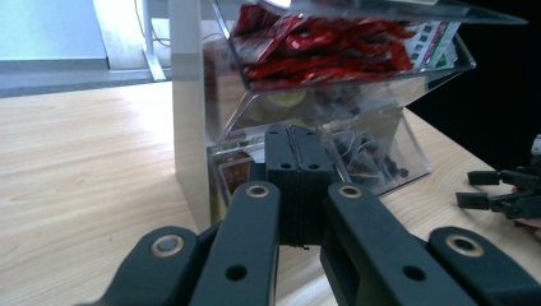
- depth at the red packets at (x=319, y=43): 16 centimeters
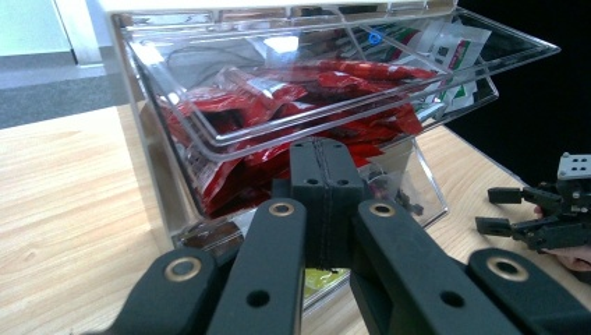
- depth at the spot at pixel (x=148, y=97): 13 centimeters
